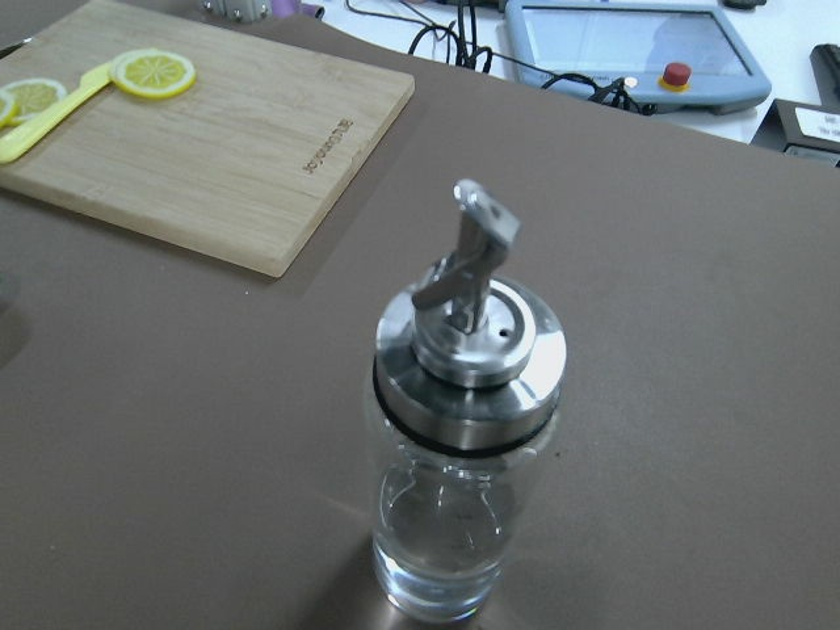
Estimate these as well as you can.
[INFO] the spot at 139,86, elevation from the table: 0.022 m
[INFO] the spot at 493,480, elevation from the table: 0.132 m
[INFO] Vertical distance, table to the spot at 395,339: 0.162 m
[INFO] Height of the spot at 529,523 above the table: 0.000 m
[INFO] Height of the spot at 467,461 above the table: 0.144 m
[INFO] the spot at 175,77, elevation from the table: 0.021 m
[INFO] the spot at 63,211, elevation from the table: 0.000 m
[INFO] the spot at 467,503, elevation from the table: 0.119 m
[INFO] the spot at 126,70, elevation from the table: 0.025 m
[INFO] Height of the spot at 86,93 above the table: 0.019 m
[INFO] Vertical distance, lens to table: 0.288 m
